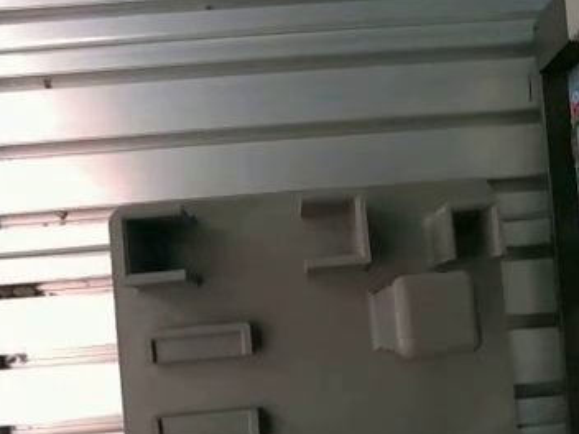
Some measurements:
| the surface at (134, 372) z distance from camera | 35.4 centimeters |
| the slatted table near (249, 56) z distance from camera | 39.0 centimeters |
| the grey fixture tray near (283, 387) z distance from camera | 35.2 centimeters |
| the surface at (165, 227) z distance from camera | 36.2 centimeters |
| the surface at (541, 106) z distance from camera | 37.0 centimeters |
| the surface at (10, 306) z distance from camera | 36.9 centimeters |
